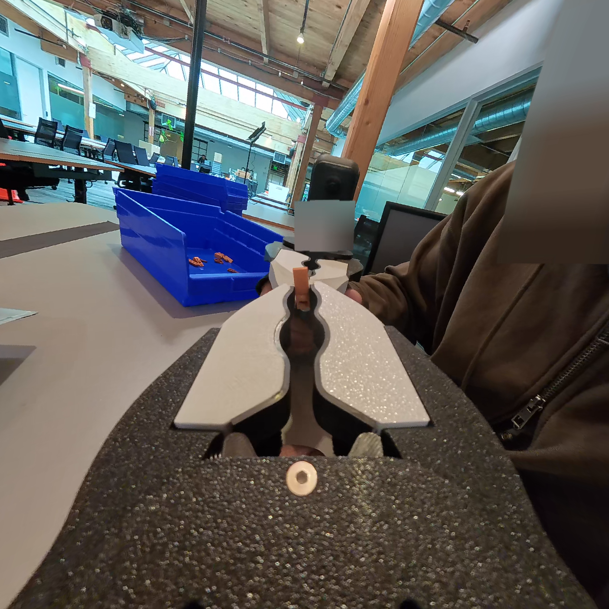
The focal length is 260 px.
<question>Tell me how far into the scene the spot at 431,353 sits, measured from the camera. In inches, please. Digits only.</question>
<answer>17.0</answer>
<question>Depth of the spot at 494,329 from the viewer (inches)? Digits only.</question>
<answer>10.6</answer>
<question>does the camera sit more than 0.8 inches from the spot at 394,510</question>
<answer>Yep.</answer>
